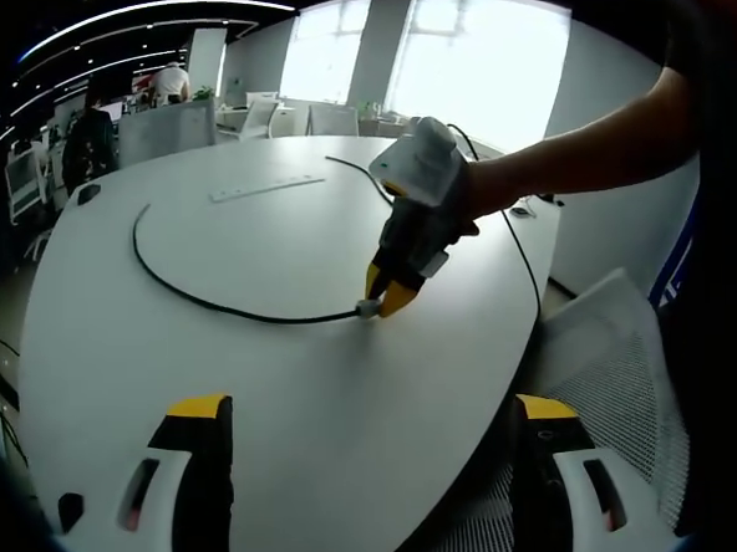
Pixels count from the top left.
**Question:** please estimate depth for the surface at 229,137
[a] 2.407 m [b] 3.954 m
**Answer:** a

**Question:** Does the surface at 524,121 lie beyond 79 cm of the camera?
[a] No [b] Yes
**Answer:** b

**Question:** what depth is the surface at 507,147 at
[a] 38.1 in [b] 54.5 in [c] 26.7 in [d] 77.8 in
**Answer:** d

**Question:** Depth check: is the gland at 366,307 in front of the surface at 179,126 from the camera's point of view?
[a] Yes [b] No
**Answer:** a

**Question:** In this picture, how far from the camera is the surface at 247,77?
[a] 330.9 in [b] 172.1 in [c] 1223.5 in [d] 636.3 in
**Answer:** b

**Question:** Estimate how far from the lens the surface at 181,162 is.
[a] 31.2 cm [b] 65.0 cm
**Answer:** b

